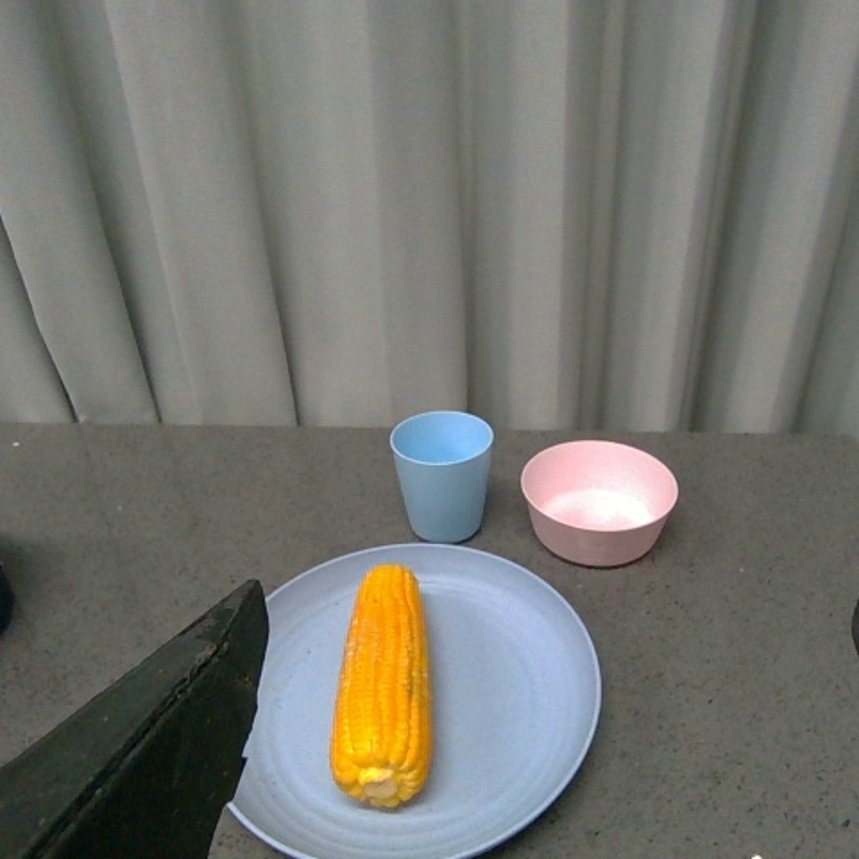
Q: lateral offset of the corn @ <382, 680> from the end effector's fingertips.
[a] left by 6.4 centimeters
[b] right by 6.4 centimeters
[a] left by 6.4 centimeters
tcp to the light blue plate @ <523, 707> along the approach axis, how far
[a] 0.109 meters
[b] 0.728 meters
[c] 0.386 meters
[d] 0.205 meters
[d] 0.205 meters
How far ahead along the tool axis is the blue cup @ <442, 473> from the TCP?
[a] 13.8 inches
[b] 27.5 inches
[a] 13.8 inches
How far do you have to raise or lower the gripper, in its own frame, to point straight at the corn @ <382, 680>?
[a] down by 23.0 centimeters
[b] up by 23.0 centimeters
[a] down by 23.0 centimeters
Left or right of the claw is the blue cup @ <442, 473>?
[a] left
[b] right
[a] left
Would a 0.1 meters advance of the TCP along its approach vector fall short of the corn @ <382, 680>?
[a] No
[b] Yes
[b] Yes
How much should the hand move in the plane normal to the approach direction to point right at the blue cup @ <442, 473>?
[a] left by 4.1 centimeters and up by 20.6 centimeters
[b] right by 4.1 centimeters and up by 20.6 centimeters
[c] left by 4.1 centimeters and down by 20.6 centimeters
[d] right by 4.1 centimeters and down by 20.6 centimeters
[c] left by 4.1 centimeters and down by 20.6 centimeters
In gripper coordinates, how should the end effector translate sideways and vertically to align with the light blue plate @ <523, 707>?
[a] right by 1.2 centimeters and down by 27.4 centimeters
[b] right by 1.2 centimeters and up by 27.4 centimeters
[a] right by 1.2 centimeters and down by 27.4 centimeters
